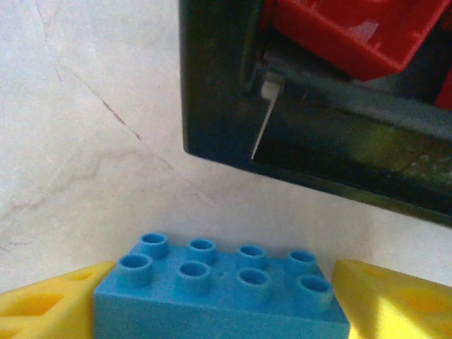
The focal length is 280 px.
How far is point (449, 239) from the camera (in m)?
0.09
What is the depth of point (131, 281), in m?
0.07
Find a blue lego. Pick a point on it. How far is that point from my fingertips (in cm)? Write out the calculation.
Where the fingertips would meet: pixel (227, 275), depth ~ 9.3 cm
Blue lego: pixel (196, 291), depth ~ 7.0 cm
Ahead = object depth - fingertip depth = 7.0 - 9.3 = -2.3 cm
Right of the fingertips ~ -0.8 cm
Down from the fingertips ~ -0.5 cm
Total distance = sqrt(ahead**2 + right**2 + down**2) = sqrt((-2.3)**2 + (-0.8)**2 + (-0.5)**2) = 2.5 cm
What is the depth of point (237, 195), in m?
0.09
